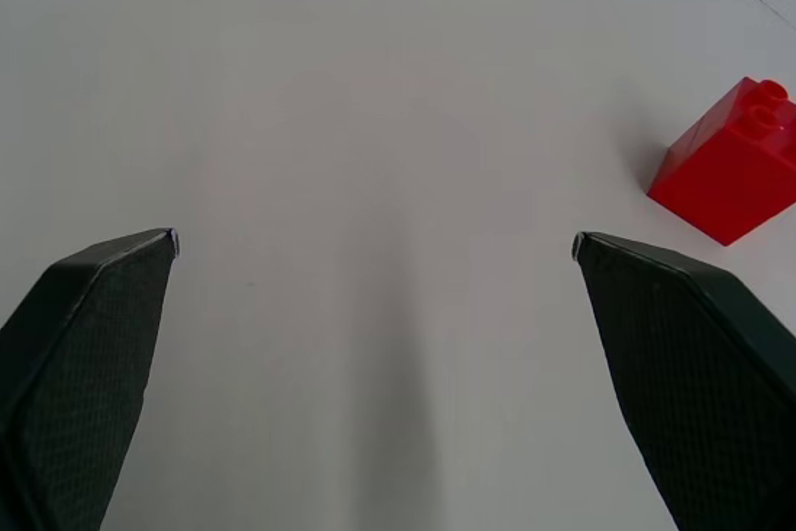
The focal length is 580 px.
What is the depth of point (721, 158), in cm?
17.3
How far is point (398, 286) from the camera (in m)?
0.158
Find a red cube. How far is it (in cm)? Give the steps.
Pixel: (743, 160)
Endpoints: (700, 119), (785, 209)
Apparent size = sqrt((785 - 700)^2 + (209 - 119)^2) = 124 px
Actual size ≈ 3.7 cm
Distance = focal length * actual size / apparent size = 580 * 3.7 / 124 = 17.3 cm
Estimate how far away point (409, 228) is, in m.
0.170
